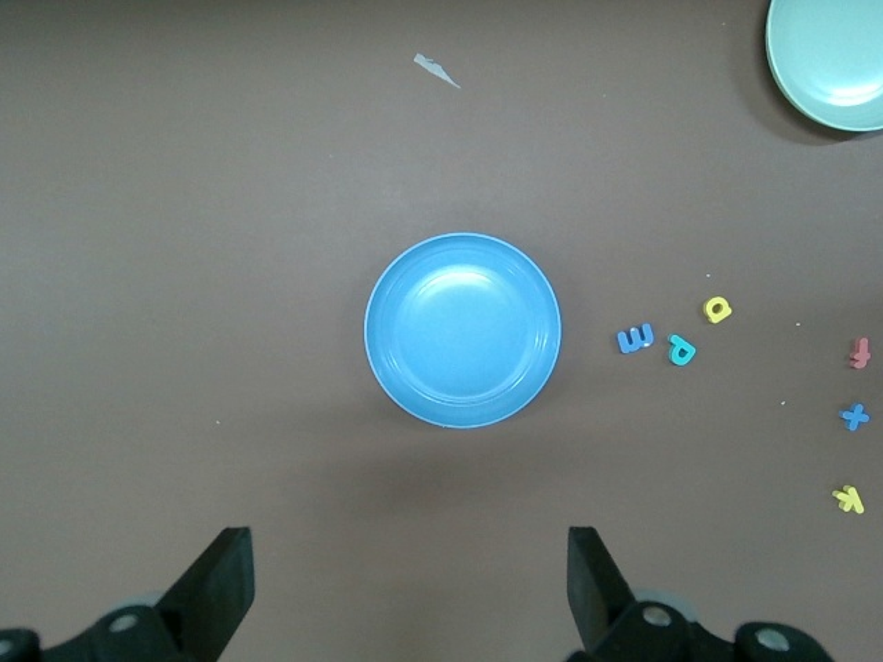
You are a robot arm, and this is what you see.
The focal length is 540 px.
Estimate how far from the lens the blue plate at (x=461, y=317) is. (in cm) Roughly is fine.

55

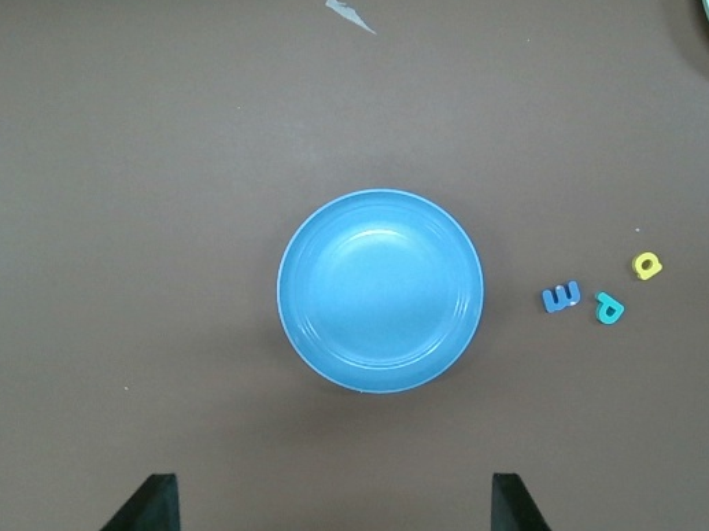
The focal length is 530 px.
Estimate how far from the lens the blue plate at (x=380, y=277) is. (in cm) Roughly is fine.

53

